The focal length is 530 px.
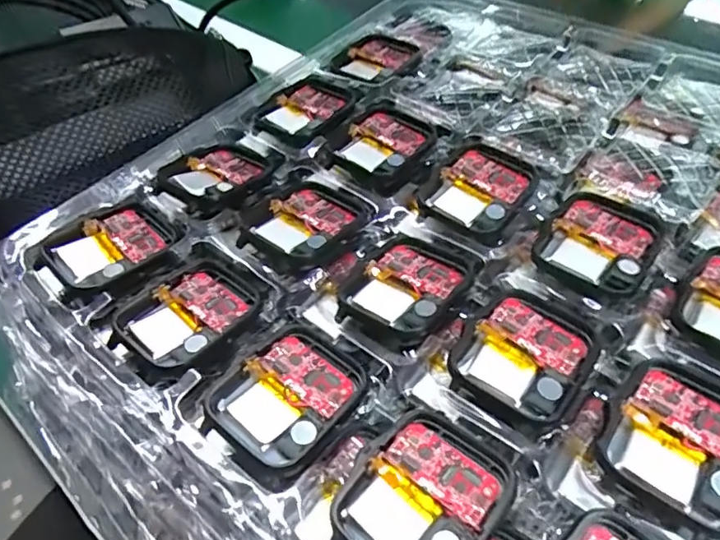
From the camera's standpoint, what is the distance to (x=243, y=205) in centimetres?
21.8

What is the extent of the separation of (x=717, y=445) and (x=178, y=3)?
55.4 centimetres

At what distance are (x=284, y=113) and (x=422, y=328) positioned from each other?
0.140 metres

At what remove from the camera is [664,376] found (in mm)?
157

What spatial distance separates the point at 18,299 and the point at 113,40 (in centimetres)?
16.9

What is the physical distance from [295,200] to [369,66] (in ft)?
0.358

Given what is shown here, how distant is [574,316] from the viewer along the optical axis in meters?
0.175

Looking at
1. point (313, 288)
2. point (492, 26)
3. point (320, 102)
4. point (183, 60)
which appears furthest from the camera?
point (183, 60)

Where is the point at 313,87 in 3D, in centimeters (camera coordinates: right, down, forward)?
(-2.3, -9.2, 26.7)

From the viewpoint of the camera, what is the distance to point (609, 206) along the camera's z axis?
0.665ft

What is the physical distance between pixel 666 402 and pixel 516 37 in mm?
226

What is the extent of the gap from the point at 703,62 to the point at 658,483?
222 mm

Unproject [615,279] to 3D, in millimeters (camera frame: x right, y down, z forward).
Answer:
(87, 3, 179)

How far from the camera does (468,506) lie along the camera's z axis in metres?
0.138

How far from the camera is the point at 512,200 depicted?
0.692ft

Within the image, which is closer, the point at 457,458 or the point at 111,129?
the point at 457,458

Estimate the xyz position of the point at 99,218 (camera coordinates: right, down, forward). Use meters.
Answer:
(-0.104, -0.021, 0.211)

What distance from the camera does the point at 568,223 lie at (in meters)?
0.198

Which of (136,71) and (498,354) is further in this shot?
(136,71)

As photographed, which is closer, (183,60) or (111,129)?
(111,129)

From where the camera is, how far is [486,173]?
8.61 inches

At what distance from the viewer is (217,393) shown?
6.38 inches

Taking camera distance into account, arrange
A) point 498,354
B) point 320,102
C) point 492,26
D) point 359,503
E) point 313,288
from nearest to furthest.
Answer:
1. point 359,503
2. point 498,354
3. point 313,288
4. point 320,102
5. point 492,26
